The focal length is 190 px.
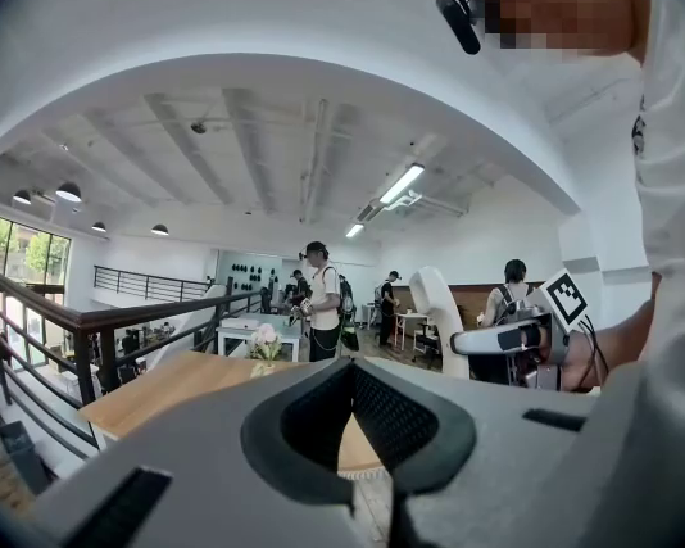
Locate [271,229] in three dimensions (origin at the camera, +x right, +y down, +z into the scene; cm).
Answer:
(-238.9, -149.2, 616.3)

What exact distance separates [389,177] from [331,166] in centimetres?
114.3

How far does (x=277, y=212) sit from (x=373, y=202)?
3932 mm

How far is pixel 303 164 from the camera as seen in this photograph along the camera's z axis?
352.5 cm

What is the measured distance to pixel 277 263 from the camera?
21.725ft

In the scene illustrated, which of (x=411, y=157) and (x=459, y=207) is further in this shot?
(x=459, y=207)

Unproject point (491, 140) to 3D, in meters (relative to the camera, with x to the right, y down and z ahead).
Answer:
(0.916, -0.810, 0.847)

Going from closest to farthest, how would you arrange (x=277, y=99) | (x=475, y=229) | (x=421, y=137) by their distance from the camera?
(x=277, y=99)
(x=421, y=137)
(x=475, y=229)

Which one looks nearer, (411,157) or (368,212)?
(411,157)

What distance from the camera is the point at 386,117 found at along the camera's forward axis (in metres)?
2.12

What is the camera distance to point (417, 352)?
143.84 inches

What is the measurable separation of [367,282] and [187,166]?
237.65 inches

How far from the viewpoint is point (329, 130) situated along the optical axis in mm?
2290

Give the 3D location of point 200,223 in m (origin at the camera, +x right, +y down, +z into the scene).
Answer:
(-4.859, -1.663, 5.657)

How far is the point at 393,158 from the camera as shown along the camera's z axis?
9.560ft

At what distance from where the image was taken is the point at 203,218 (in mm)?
5679

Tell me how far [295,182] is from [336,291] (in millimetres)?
3571

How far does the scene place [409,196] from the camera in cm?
298.6

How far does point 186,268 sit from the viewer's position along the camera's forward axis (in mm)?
5637

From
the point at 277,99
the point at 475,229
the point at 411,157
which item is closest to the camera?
the point at 277,99

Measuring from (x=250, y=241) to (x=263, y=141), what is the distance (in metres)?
3.70

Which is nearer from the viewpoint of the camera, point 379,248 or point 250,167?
point 250,167
